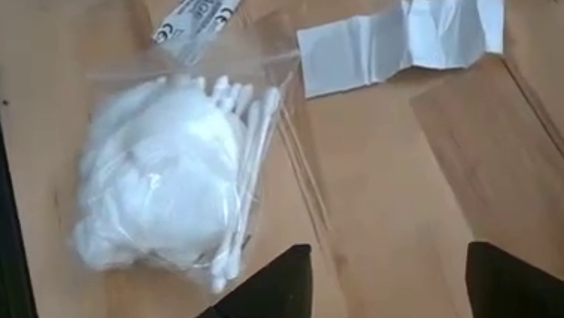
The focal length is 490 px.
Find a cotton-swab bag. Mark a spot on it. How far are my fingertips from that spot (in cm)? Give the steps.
Where the fingertips would meet: at (398, 261), depth ≈ 10.9 cm
Cotton-swab bag: at (164, 185), depth ≈ 16.9 cm
Forward = object depth − fingertip depth = 16.9 − 10.9 = 6.0 cm
Right of the fingertips ≈ -7.6 cm
Down from the fingertips ≈ -1.6 cm
Distance = √(forward² + right² + down²) = √(6.0² + (-7.6)² + (-1.6)²) = 9.8 cm
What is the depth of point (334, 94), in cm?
18.6
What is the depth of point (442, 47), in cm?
17.4
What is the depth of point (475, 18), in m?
0.172
